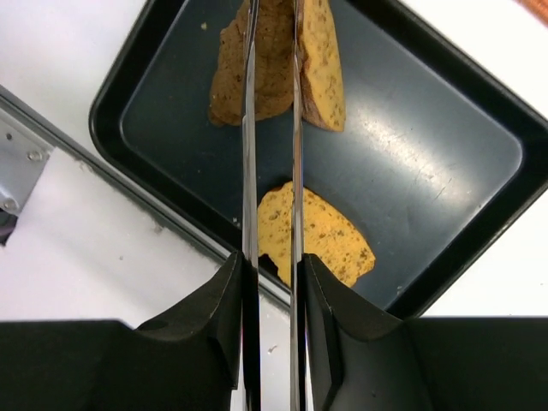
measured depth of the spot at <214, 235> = 30 centimeters.
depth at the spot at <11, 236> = 35 centimeters.
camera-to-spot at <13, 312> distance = 37 centimeters.
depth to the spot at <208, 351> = 6 centimeters.
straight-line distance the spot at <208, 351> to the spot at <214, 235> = 25 centimeters.
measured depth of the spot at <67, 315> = 36 centimeters.
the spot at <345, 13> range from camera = 27 centimeters.
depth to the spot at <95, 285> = 35 centimeters.
